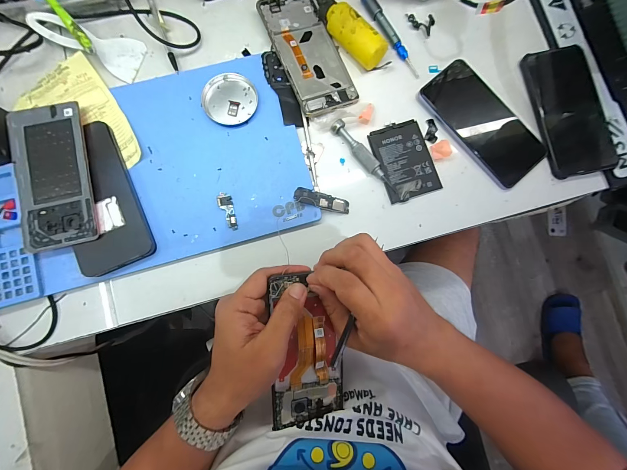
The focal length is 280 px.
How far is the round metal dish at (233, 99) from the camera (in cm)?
33.8
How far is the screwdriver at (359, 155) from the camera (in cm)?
33.7
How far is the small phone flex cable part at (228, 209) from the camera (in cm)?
32.1
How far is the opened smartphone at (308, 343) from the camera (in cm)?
28.4
